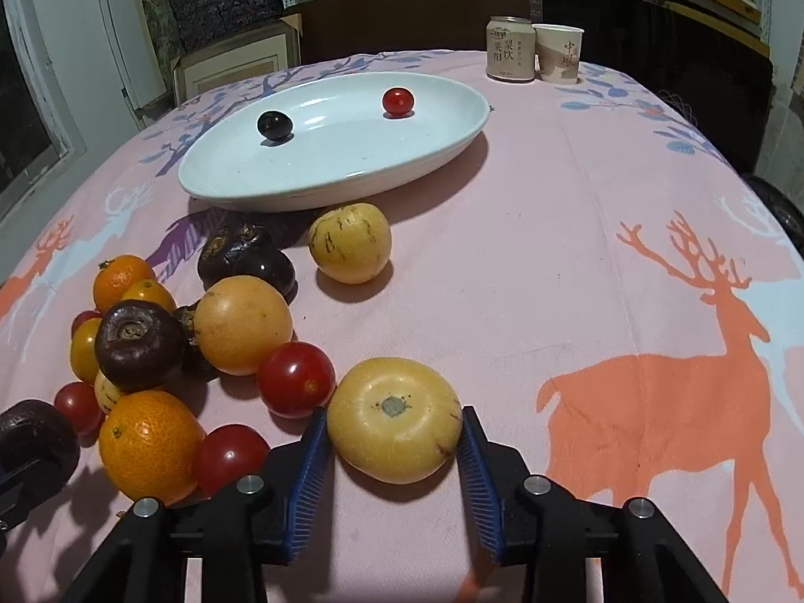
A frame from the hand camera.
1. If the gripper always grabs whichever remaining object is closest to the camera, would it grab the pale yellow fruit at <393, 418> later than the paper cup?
no
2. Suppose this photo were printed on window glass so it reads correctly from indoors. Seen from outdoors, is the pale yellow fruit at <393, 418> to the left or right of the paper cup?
right
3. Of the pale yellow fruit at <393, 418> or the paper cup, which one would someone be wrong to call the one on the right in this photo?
the pale yellow fruit
